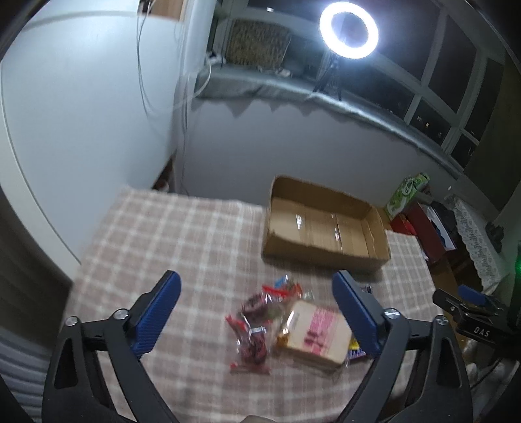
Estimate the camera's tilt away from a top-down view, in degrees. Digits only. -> 46
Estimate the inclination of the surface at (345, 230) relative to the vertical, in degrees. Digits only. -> 87
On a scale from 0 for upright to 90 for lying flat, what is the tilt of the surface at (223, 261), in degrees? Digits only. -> 90
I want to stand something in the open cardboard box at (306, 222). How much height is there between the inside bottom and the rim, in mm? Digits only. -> 59
